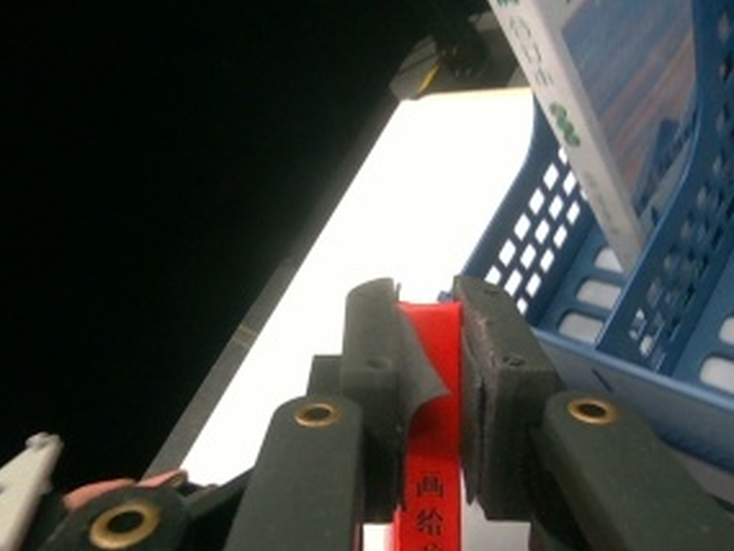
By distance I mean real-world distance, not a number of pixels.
### Can you measure pixel [645, 377] to pixel [99, 176]?
They're about 117.6 centimeters apart.

### Distance from camera to pixel [562, 413]: does it exceed 14 centimeters? Yes or no?
no

### Find the distance between pixel [645, 377] and the camera.
Around 20.0 centimeters.

### Could you check which is nearer to the camera, pixel [282, 374] or pixel [714, 230]?
The nearer one is pixel [714, 230].

### What's the z-distance of pixel [1, 454] from the camera?
Estimated at 115.2 centimeters.

### Can you tell how far pixel [624, 369] is from the camera?
The camera is 20.6 centimeters from pixel [624, 369].

### Guess how far pixel [99, 176] is from the lens.
That's 115.1 centimeters.

